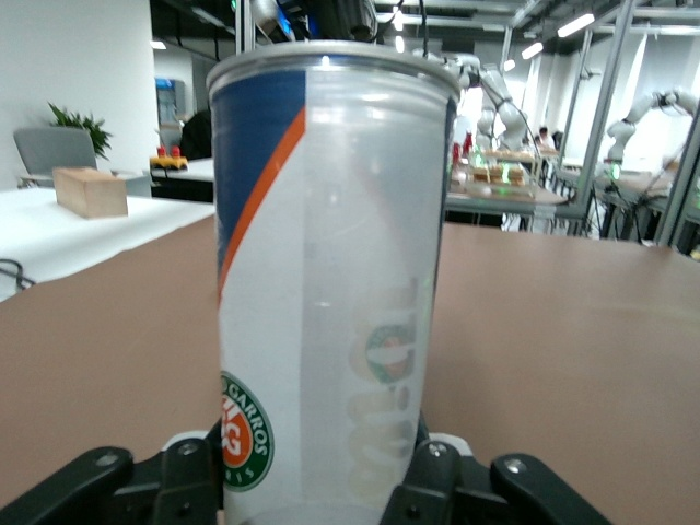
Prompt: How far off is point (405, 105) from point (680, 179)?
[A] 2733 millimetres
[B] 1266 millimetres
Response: B

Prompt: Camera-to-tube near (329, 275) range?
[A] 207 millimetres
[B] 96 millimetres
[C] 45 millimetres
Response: B

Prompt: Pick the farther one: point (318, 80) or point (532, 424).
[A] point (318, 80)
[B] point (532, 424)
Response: B

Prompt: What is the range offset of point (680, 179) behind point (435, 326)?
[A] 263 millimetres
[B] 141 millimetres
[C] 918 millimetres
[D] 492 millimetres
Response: D

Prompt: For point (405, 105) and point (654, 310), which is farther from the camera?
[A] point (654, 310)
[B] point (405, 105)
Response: A

